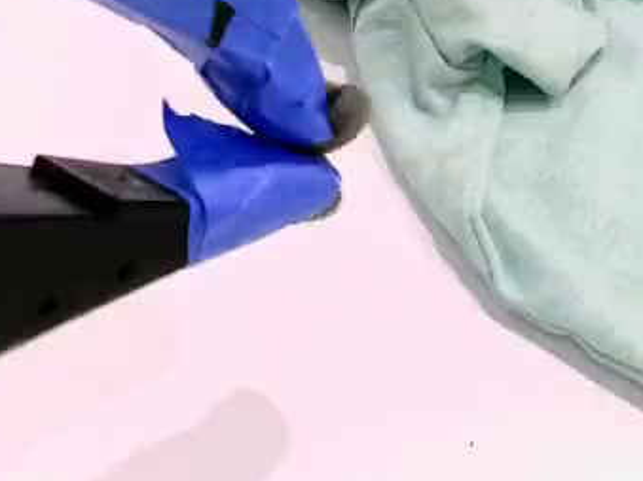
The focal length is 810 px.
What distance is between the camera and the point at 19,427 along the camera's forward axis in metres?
0.175

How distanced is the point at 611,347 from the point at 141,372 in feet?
0.334

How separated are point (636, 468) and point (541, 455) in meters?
0.019

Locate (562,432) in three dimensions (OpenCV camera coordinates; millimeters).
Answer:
(50, 43, 168)

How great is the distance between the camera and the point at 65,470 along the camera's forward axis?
6.59 inches

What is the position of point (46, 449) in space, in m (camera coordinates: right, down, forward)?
(-0.052, 0.044, 0.171)

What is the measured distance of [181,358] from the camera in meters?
0.185

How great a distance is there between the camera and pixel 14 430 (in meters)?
0.175

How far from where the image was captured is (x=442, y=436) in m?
0.168

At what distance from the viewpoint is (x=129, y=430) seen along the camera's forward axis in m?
0.173

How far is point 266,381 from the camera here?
0.587 feet

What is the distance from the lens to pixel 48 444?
0.563 ft

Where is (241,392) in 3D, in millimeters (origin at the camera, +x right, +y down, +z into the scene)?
(-16, 35, 178)

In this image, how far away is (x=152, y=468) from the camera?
166 millimetres
